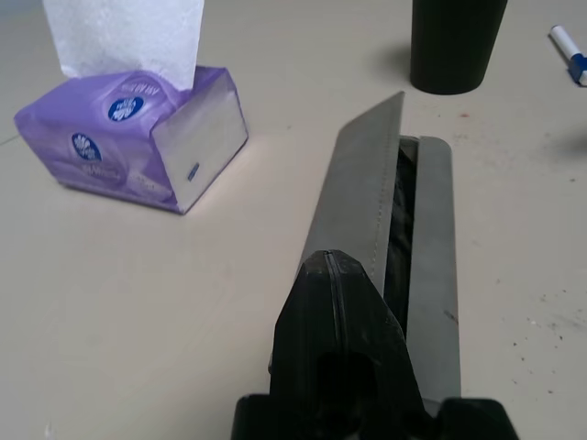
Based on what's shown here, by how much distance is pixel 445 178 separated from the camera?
189mm

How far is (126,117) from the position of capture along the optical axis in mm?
202

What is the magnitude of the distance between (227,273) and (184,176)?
0.240 feet

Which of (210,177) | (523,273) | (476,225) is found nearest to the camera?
(523,273)

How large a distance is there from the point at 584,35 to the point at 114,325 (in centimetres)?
45.3

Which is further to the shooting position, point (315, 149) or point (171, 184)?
point (315, 149)

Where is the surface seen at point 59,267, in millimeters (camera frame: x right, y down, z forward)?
(-142, 29, 215)

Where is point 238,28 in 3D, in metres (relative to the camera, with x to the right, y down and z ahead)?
(-0.074, -0.259, 0.483)

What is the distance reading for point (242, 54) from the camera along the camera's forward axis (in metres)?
0.415

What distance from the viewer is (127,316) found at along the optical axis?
0.602ft

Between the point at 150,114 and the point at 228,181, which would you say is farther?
the point at 228,181

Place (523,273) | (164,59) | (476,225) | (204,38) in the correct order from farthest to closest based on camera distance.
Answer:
(204,38)
(164,59)
(476,225)
(523,273)

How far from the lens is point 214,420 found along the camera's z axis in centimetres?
14.3

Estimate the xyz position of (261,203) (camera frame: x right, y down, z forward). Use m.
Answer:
(-0.020, -0.010, 0.231)

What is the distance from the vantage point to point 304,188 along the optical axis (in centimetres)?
23.6

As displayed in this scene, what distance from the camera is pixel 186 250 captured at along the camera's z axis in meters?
0.211

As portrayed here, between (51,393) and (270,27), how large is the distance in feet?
1.512

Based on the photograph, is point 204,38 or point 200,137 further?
point 204,38

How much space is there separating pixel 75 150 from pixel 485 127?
0.279m

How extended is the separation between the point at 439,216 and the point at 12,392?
21.6 cm

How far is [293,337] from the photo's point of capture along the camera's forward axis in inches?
2.91

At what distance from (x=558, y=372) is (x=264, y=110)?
27.0 centimetres

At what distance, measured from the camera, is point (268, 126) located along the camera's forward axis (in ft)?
0.974
